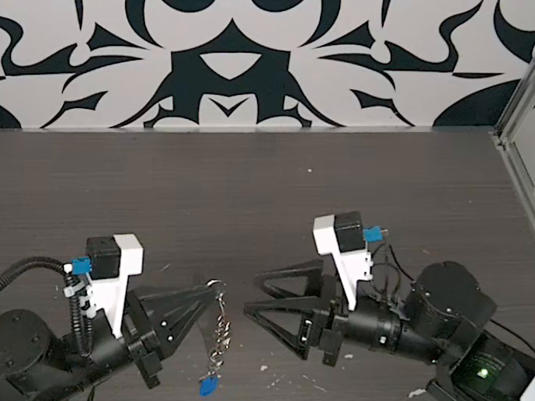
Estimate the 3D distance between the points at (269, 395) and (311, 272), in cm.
32.9
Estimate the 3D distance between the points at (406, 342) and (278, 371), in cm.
35.7
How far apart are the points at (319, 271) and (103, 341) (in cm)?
24.0
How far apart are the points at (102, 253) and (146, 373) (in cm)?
12.3
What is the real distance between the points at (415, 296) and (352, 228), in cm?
8.4
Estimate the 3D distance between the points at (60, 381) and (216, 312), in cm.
16.6
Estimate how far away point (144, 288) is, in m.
0.587
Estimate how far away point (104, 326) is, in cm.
56.0
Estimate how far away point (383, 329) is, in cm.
58.5
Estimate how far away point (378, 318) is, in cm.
58.8
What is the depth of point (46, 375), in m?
0.505
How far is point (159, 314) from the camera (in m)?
0.564
